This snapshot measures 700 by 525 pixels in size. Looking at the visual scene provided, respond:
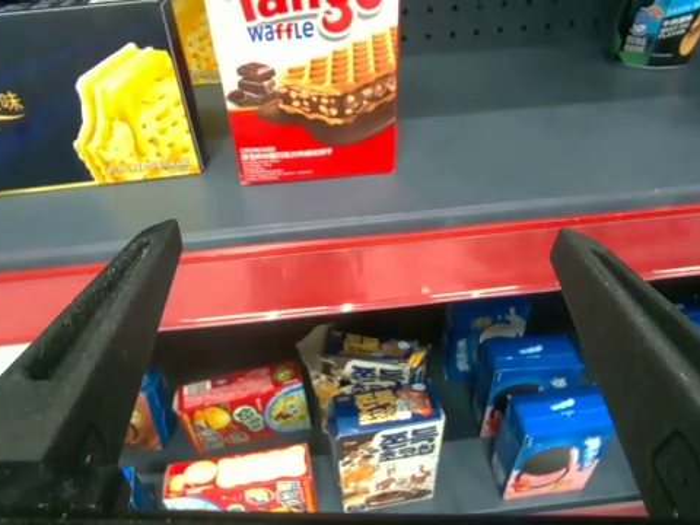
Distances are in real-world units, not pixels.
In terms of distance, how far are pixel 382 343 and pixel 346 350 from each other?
1.59 inches

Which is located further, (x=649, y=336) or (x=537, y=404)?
(x=537, y=404)

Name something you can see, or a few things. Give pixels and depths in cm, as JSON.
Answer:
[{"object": "wafer box", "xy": [315, 88], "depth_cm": 26.1}]

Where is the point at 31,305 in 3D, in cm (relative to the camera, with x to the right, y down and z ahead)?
(-16.8, 2.3, 24.5)

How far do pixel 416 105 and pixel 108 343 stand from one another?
34.8cm

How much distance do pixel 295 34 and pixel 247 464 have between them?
0.41 metres

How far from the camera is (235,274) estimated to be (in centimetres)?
25.2

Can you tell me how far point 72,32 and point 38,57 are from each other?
0.02 metres

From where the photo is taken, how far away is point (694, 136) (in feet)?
1.10

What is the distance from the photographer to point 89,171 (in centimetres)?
29.7

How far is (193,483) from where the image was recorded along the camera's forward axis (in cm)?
47.5

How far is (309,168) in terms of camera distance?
29.3cm

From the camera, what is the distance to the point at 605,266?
113mm

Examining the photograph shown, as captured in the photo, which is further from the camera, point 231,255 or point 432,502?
point 432,502

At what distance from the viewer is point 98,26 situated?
0.25 metres

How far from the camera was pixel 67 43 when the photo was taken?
25.2cm

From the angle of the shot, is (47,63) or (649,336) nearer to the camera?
(649,336)

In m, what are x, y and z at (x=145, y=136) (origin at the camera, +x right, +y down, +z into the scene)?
(-0.124, -0.077, 0.287)
